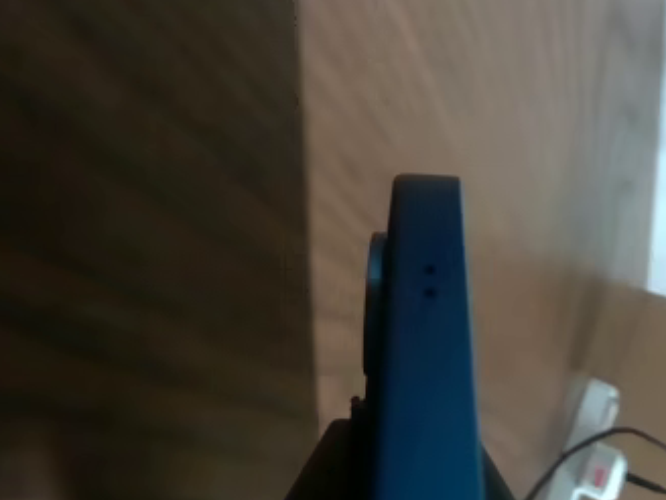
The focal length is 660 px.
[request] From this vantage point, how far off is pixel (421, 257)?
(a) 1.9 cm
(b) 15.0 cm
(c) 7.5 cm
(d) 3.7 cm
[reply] (c) 7.5 cm
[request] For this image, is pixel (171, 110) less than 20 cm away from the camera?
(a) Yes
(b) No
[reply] (a) Yes
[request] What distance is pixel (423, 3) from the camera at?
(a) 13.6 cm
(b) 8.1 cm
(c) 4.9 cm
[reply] (a) 13.6 cm
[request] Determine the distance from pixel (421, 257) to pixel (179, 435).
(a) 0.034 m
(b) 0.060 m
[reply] (b) 0.060 m
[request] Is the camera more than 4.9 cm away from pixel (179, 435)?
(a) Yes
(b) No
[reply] (a) Yes
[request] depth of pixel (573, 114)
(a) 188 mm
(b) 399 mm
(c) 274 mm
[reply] (c) 274 mm
